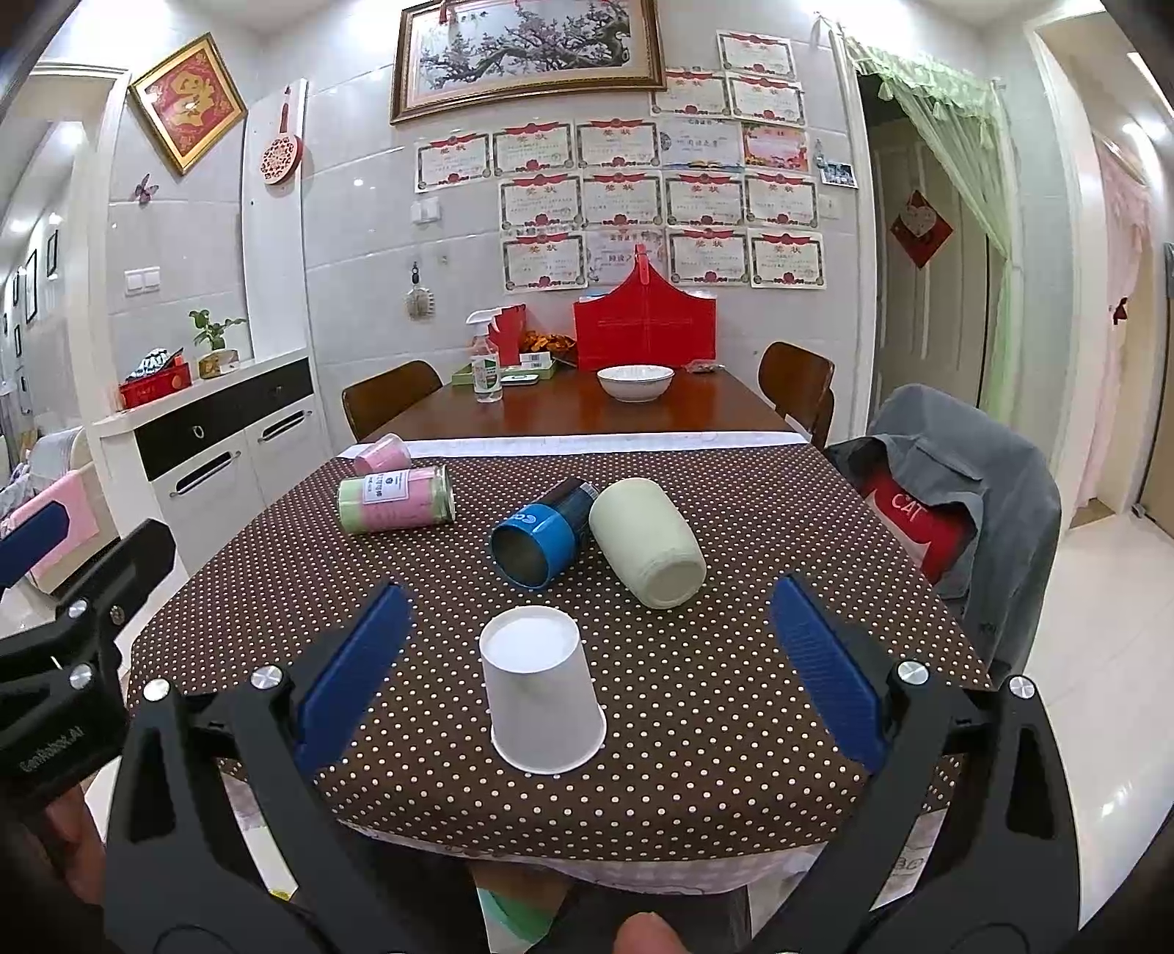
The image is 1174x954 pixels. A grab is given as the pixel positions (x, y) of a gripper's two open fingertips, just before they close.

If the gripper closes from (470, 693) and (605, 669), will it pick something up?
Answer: Yes

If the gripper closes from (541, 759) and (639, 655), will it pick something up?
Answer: No

